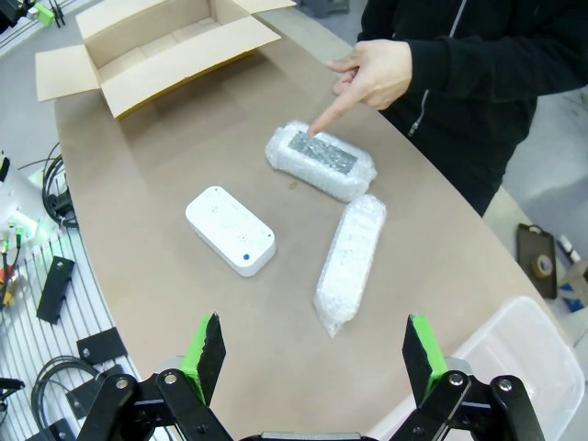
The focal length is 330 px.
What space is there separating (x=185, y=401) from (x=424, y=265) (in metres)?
0.47

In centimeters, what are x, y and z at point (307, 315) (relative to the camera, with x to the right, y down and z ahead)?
(1.9, 12.2, 45.6)

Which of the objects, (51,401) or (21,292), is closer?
(51,401)

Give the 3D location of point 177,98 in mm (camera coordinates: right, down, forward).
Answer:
(-244, -273, 640)

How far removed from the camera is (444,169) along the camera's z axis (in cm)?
65.3

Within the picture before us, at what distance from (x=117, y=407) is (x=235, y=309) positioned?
38.9 cm

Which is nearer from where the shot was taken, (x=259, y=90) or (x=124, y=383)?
(x=124, y=383)

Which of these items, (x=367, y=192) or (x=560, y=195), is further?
(x=560, y=195)

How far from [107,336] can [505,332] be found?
707 mm

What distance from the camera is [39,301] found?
570 mm

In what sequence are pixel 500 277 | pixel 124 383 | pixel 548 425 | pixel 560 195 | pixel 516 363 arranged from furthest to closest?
pixel 560 195, pixel 500 277, pixel 516 363, pixel 548 425, pixel 124 383

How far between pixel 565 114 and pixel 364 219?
273.0 centimetres

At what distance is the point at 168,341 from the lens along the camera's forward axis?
1.431 ft

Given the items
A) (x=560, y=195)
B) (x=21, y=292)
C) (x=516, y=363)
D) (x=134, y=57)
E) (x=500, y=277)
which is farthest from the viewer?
(x=560, y=195)

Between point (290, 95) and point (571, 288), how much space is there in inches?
67.67

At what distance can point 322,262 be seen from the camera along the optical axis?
0.49 metres

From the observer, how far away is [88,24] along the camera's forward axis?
635mm

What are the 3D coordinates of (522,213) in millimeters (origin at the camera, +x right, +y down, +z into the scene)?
(1282, -82, 1566)

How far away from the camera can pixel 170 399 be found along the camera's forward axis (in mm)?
82

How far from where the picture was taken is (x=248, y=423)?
15.36 inches

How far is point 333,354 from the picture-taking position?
0.43m

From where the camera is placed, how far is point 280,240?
50.5cm

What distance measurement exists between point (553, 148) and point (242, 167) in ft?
7.56
